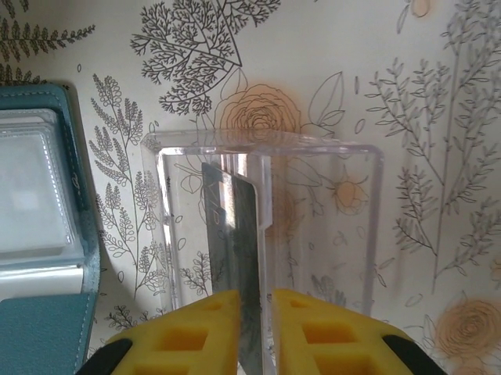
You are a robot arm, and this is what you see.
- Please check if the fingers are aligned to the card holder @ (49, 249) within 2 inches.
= No
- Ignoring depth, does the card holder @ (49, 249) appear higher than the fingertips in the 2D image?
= Yes
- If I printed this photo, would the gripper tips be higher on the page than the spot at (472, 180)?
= No
